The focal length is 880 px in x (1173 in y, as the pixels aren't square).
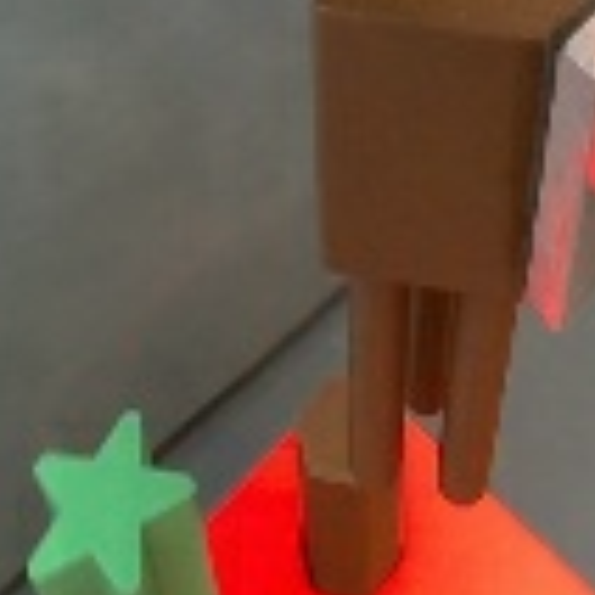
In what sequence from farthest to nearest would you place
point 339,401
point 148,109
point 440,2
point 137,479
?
1. point 148,109
2. point 339,401
3. point 137,479
4. point 440,2

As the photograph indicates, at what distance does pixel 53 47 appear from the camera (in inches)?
14.27

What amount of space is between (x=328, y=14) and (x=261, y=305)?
275 millimetres

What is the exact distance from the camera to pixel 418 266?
14.6 cm

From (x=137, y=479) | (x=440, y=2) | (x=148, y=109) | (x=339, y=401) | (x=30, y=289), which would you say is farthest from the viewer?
(x=148, y=109)

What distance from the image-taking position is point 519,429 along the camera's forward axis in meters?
0.376

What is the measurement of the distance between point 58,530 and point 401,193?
0.096 meters

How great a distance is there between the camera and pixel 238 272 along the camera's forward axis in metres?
0.395

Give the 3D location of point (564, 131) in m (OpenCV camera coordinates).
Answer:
(0.036, -0.017, 0.117)

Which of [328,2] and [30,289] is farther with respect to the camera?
[30,289]

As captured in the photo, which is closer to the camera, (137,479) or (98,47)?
(137,479)

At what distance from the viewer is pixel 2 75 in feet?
1.161

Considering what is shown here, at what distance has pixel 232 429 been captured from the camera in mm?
387

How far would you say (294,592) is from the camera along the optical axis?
0.288m

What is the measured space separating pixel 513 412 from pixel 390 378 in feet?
0.711

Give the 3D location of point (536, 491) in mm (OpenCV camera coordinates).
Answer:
(100, 61, 359)

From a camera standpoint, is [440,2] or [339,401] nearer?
[440,2]

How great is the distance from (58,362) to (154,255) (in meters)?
0.051

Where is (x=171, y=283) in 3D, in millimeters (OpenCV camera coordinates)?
(-52, -4, 381)

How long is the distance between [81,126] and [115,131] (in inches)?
0.53

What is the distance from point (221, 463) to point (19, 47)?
148mm

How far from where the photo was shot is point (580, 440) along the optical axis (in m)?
0.370

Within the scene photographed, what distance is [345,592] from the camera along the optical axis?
28.1 cm
